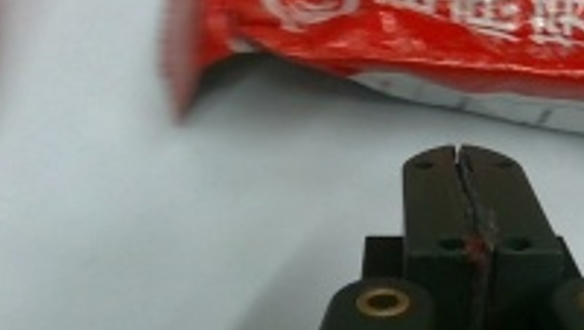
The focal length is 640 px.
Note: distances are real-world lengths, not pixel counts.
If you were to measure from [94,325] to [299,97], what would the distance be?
7.5 cm

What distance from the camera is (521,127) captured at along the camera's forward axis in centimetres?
16.8

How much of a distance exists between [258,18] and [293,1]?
0.045 feet

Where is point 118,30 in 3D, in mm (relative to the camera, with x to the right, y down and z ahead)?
(-46, -37, 184)

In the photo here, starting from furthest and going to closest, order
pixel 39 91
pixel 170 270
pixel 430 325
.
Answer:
pixel 39 91 > pixel 170 270 > pixel 430 325

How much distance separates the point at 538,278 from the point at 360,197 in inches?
3.36

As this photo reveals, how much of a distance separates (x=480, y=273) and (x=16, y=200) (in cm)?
11.8

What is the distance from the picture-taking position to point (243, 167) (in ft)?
0.53

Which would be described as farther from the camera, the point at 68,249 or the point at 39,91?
the point at 39,91

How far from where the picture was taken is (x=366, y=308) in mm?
71

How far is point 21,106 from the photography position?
6.72 inches

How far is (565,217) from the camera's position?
154mm

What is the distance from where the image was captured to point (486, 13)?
0.15 m

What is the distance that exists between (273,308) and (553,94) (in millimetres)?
85

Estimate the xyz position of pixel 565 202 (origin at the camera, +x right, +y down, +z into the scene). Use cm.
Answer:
(7.1, 1.0, 15.6)

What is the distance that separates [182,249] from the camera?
15.0cm

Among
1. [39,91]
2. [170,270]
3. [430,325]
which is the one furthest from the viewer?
[39,91]

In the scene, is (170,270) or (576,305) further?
(170,270)

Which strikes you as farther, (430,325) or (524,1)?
(524,1)

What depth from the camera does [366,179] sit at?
160 mm

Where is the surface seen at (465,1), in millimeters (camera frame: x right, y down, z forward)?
(44, -41, 155)

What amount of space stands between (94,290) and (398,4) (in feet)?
0.32

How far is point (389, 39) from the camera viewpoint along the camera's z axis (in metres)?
0.15
